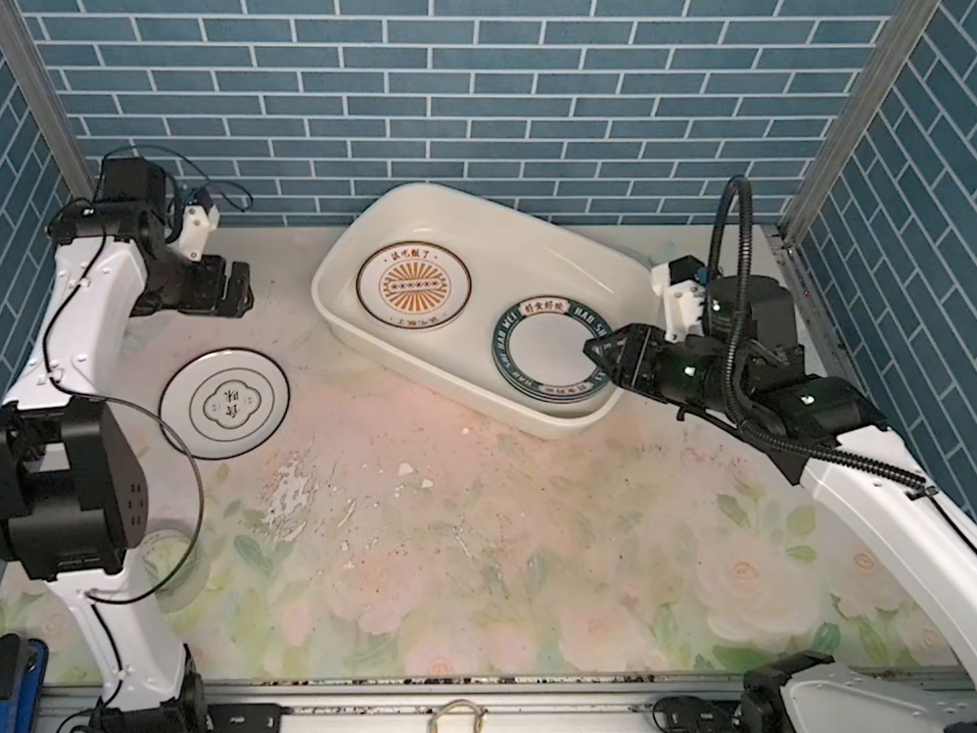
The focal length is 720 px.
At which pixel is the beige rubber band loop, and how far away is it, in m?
(433, 718), 0.783 m
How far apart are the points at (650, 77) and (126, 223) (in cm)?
76.5
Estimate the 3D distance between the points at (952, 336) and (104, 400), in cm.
97.1
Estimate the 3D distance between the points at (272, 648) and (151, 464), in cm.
29.9
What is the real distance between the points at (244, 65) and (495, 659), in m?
0.840
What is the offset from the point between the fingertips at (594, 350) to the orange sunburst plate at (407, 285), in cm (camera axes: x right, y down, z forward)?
-21.4, -7.5, 34.1
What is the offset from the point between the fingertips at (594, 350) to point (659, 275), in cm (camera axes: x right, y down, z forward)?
5.4, -8.1, -5.2
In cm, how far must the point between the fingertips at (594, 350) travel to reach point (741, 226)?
25.9
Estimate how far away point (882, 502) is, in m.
0.495
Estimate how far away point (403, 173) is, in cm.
118.1
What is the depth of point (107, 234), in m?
0.621
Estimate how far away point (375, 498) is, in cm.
92.8
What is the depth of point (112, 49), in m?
1.010
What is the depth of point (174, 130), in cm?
111.5
